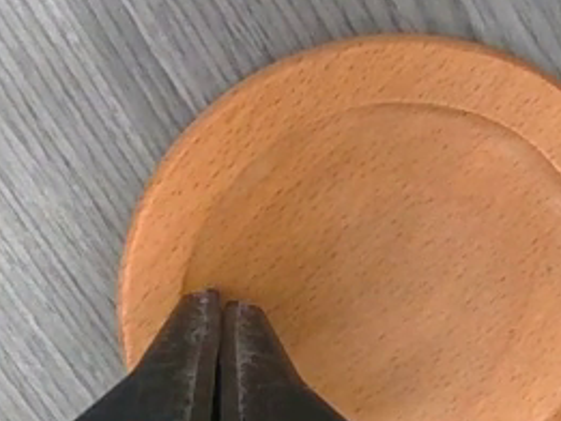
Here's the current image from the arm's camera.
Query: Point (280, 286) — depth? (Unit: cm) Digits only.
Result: 15.3
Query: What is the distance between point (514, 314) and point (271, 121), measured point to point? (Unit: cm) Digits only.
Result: 5.2
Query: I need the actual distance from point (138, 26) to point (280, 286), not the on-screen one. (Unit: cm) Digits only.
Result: 4.8
